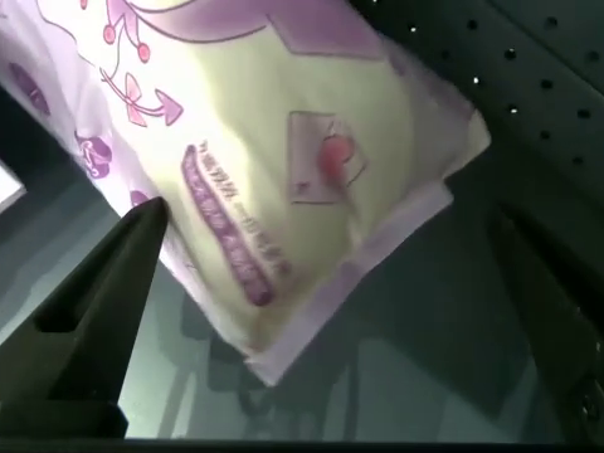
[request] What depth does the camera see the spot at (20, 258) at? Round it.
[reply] 0.17 meters
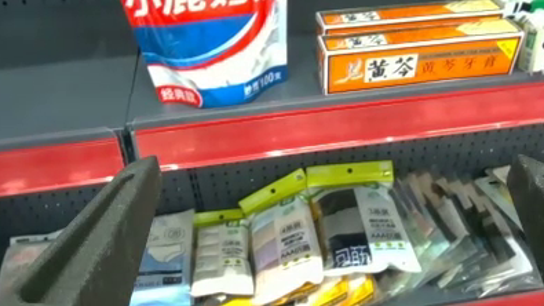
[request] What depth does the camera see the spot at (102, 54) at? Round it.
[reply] 0.52 meters
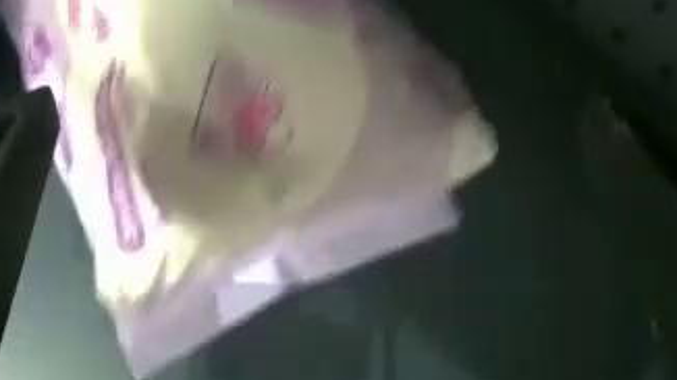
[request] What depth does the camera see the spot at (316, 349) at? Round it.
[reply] 0.23 meters
